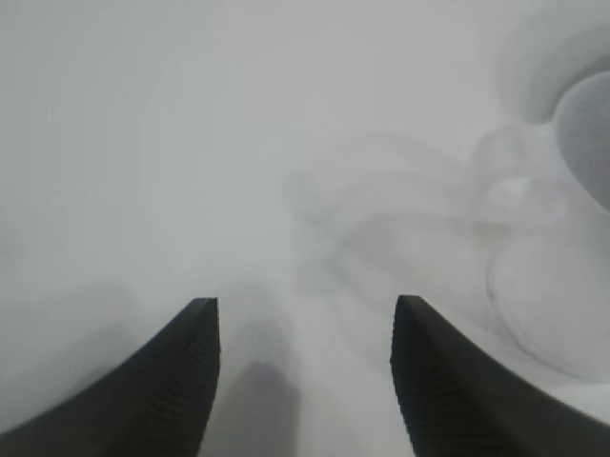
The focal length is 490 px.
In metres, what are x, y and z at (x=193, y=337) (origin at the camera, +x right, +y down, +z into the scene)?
(-0.023, 0.024, 0.098)

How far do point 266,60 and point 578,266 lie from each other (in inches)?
7.85

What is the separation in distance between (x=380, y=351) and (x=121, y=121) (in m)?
0.182

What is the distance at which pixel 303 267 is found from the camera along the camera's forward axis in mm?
210

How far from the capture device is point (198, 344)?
0.102 meters

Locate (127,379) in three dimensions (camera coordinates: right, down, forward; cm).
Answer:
(-3.1, 2.7, 8.2)

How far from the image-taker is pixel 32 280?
20.9cm

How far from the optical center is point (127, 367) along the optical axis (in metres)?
0.087

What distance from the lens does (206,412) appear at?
11.0 cm

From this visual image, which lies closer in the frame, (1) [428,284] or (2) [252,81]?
(1) [428,284]

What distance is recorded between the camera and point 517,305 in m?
0.197

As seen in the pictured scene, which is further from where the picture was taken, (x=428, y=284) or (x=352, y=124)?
(x=352, y=124)

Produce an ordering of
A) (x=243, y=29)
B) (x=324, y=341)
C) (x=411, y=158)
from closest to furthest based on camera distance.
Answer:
1. (x=324, y=341)
2. (x=411, y=158)
3. (x=243, y=29)

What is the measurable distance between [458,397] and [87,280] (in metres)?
0.175

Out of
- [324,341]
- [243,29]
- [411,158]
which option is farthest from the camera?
[243,29]

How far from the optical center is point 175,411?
0.088 metres

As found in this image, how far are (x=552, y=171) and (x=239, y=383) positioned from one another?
0.173 metres

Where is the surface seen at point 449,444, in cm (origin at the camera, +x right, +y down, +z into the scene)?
(2.3, 3.9, 8.4)

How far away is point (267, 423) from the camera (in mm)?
173

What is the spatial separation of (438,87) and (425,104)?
16mm

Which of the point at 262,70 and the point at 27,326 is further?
the point at 262,70

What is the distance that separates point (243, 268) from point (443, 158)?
0.370ft

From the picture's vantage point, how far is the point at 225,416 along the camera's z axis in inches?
6.87
